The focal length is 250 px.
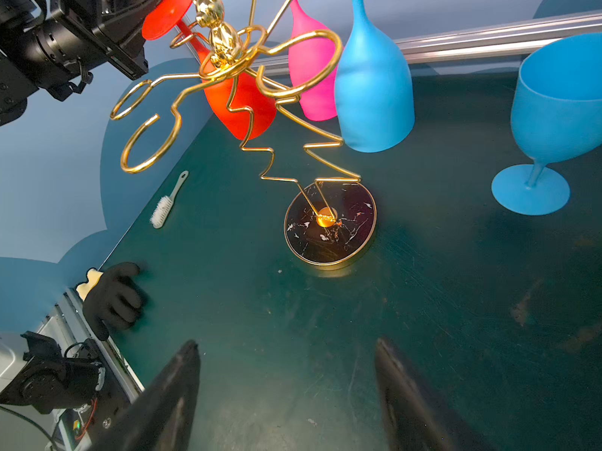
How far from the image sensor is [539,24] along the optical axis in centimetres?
36.6

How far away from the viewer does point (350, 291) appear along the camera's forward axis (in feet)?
1.241

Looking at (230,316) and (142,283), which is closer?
(230,316)

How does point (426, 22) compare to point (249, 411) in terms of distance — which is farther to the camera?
point (426, 22)

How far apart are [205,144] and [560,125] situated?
73.6 cm

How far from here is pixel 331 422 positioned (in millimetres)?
319

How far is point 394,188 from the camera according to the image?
0.428m

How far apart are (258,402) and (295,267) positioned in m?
0.182

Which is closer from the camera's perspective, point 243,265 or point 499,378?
point 499,378

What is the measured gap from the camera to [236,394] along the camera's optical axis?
1.222ft

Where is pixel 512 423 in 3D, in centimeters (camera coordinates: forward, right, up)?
(27.0, 19.7, -17.3)

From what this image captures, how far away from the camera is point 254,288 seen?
17.28 inches

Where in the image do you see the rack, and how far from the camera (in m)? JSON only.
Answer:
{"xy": [328, 234], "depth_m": 0.410}

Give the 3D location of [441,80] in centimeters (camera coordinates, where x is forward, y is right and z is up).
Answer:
(49.2, 26.8, 26.1)

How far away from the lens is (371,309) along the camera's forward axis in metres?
0.358

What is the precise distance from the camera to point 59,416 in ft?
1.525

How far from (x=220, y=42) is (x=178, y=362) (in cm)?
21.4

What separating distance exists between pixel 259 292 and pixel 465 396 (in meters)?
0.286

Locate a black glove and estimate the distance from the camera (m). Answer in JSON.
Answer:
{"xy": [114, 297], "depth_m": 0.516}
